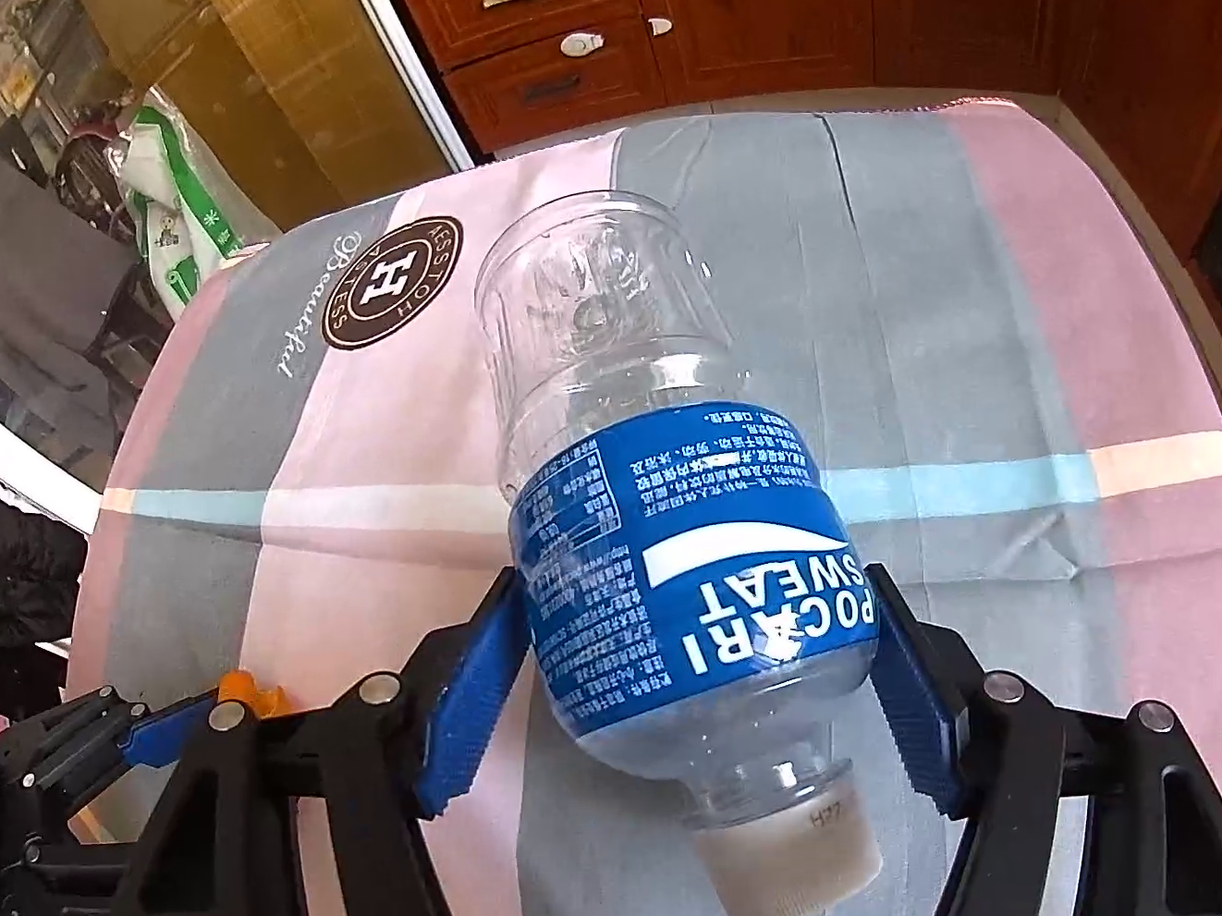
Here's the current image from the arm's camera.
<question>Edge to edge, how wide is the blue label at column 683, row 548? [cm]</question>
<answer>5.5 centimetres</answer>
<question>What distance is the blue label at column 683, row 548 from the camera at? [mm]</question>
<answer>80 millimetres</answer>
